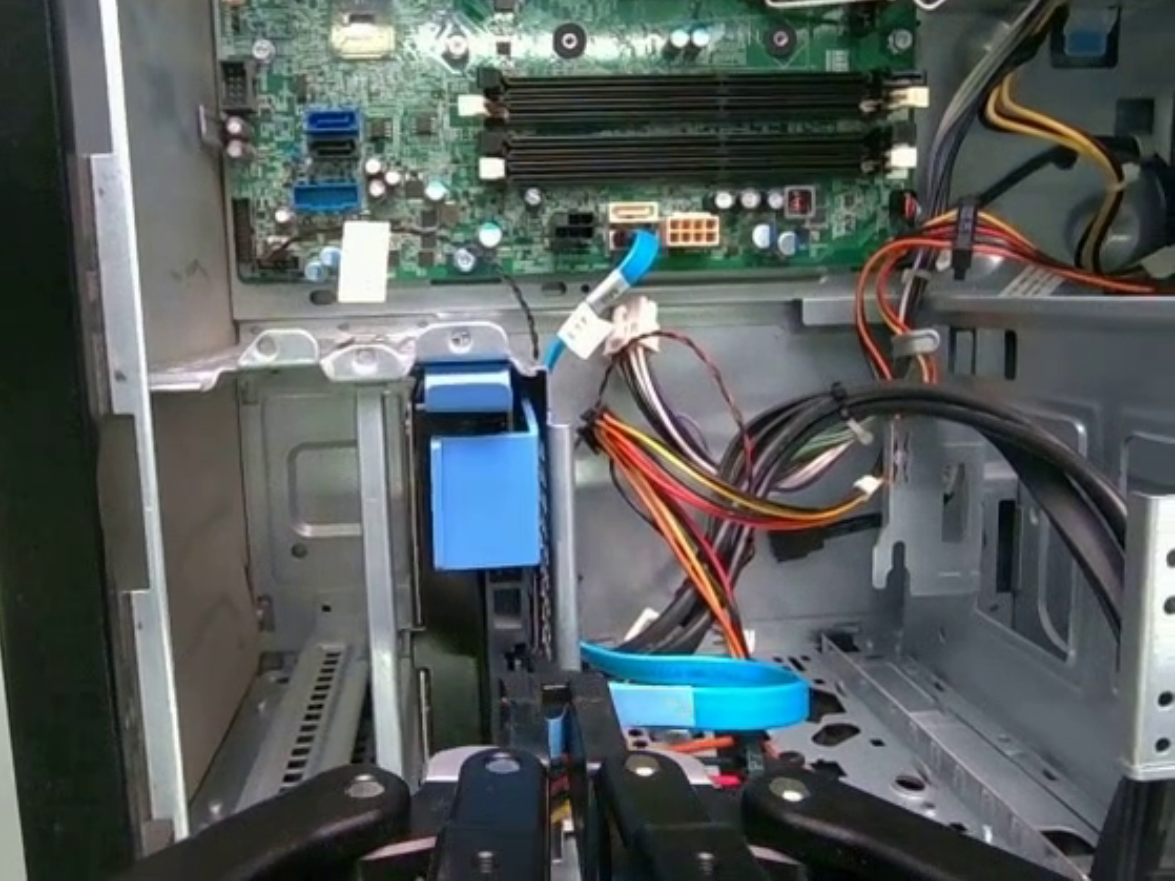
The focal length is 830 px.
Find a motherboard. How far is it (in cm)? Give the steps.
Pixel: (524, 70)
Edge pixels: (219, 76), (915, 76)
Size in the image = 915 − 219 = 696 px
Actual size ≈ 23.7 cm
Depth = focal length × actual size ÷ size in the image = 830 × 23.7 ÷ 696 = 28.3 cm
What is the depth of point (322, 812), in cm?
10.1
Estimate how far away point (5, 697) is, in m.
0.14
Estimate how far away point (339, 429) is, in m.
0.31
